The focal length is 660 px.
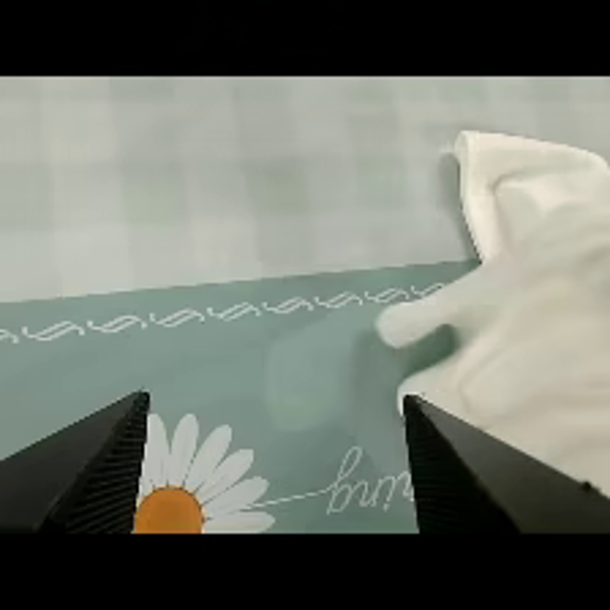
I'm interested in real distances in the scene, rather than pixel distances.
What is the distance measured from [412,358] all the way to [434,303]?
0.133 ft

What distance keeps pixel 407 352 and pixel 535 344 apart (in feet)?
0.338

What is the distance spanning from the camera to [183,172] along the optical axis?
40.2cm

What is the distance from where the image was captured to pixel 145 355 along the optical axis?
0.375m

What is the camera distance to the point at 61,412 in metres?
0.355

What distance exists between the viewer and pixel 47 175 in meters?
0.375

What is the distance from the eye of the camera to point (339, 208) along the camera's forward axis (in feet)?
1.421

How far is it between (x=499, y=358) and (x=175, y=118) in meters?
0.268

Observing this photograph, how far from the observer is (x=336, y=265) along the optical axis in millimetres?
425

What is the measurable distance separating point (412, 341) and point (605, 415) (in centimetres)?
16.3

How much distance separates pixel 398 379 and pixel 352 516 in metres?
0.091

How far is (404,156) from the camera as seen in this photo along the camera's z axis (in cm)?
45.7

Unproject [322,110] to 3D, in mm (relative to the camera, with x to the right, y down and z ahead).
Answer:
(26, -139, 442)

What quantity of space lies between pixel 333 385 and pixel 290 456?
5.2cm

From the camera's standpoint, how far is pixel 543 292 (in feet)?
1.550

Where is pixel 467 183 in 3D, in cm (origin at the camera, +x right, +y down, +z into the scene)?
(13.1, -9.4, 46.7)

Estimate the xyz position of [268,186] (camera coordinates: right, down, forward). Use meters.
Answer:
(-0.010, -0.083, 0.419)

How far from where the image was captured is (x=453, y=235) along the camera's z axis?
0.459 m
